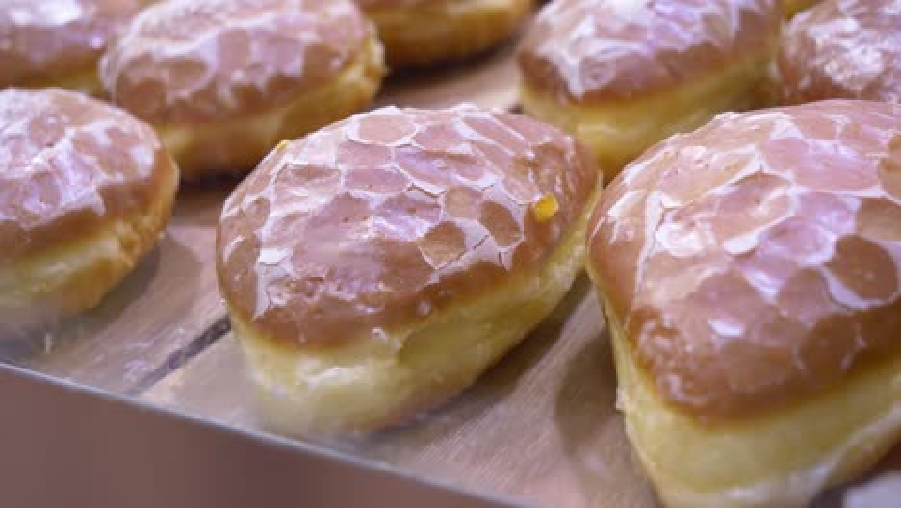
Prompt: What's the depth to the surface at (867,420)?
Response: Approximately 31.6 cm.

Prompt: In terms of depth, which comes first from the camera: the surface at (774,372) or the surface at (214,331)?
Response: It's the surface at (774,372).

Prompt: depth from camera for the donut located at (397,260)
Response: 35.0 cm, roughly.

Prompt: How far off is the surface at (299,304) from whoever took this picture?
Response: It's about 34.8 cm away.

Prompt: If I drew a straight line from the surface at (214,331) to the donut located at (397,260), how long would it be?
Response: Straight line: 6.7 cm.

Prompt: Estimate the real-world distance between the surface at (867,420) and the surface at (774,372).
Response: It's about 2.4 cm.

